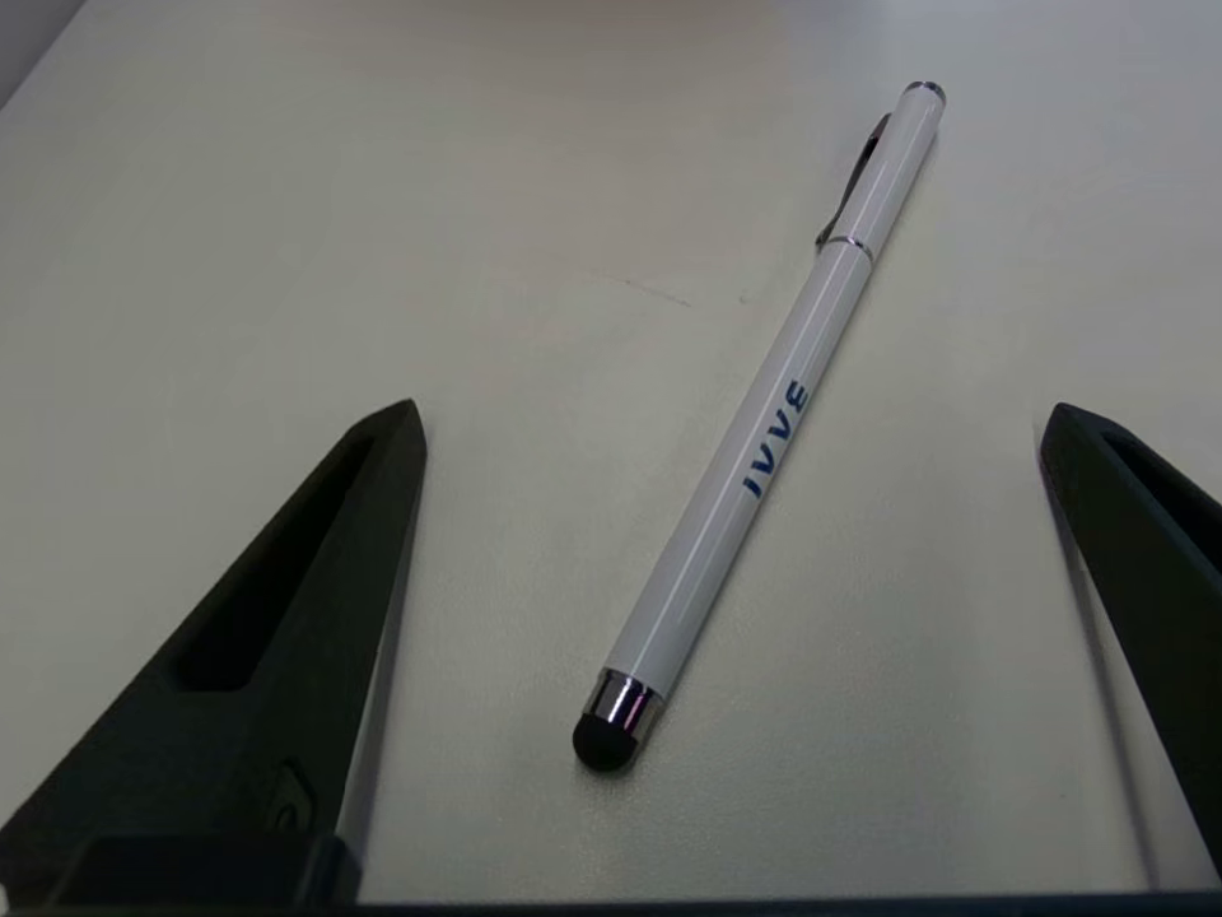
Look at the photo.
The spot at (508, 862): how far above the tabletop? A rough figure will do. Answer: 0 cm
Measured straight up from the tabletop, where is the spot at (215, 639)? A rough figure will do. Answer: 3 cm
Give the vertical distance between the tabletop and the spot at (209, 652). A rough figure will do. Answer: 4 cm
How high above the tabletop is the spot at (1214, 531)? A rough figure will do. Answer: 3 cm
